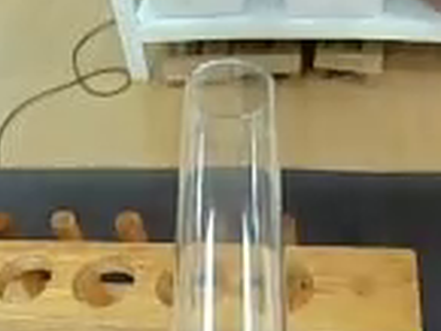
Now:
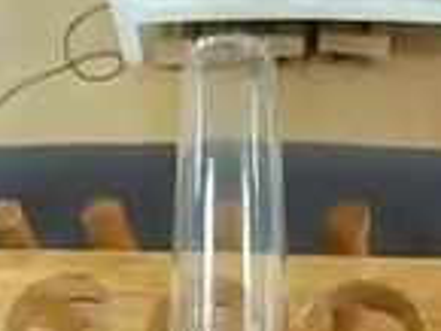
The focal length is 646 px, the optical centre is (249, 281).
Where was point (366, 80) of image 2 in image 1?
[359, 95]
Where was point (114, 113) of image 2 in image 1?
[120, 130]
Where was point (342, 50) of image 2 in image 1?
[336, 67]
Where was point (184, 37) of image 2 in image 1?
[187, 55]
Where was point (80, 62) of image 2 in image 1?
[88, 77]
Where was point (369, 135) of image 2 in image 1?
[360, 148]
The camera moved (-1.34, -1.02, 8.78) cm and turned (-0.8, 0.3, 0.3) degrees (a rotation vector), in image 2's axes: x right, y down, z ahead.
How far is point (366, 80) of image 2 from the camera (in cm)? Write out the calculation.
Match in image 1: (359, 95)
Lens distortion: too large to triangulate
Depth ≈ 144.5 cm
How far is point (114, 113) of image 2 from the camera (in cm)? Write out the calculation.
Match in image 1: (120, 130)
Lens distortion: too large to triangulate
Depth ≈ 146.3 cm
